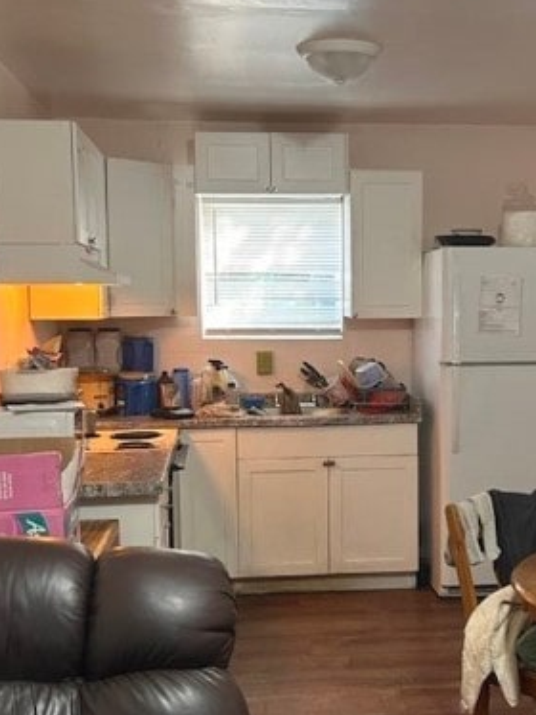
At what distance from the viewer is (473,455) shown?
462 centimetres

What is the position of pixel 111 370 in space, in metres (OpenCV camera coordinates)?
(-0.79, 0.07, 5.25)

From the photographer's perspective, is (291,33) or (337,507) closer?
(291,33)

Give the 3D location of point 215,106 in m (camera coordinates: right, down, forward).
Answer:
(-0.24, -1.18, 4.90)

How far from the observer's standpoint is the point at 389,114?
5072 mm

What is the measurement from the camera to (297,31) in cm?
349

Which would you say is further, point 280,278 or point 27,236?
point 280,278

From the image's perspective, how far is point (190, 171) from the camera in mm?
5198

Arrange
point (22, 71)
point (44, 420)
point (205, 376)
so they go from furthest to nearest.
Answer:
point (205, 376)
point (22, 71)
point (44, 420)

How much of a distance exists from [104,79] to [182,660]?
3.21 metres

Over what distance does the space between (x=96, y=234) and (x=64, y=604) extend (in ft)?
9.95

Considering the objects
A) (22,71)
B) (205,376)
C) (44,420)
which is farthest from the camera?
(205,376)

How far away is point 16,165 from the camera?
12.5 feet

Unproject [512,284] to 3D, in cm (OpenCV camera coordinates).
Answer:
(112, -33, 460)

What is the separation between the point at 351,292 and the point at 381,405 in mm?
589

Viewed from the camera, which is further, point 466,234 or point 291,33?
point 466,234

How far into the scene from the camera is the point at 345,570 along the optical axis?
16.0 ft

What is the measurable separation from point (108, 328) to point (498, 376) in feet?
6.74

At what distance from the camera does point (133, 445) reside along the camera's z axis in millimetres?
4264

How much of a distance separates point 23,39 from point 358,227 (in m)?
1.93

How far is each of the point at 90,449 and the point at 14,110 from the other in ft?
4.57

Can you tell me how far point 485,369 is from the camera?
4.60 metres

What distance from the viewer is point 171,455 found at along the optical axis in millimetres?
4110
